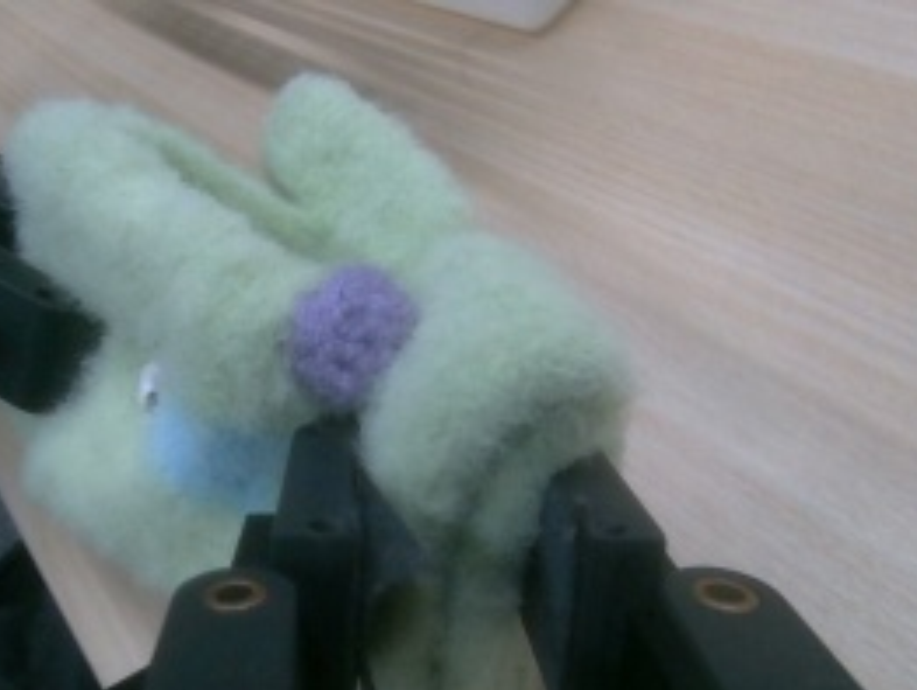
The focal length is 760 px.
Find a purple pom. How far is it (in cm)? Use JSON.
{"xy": [351, 313], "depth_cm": 9.4}
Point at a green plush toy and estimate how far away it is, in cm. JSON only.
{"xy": [306, 292], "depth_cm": 9.8}
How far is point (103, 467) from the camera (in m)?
0.127
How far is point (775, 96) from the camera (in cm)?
15.0
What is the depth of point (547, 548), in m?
0.082
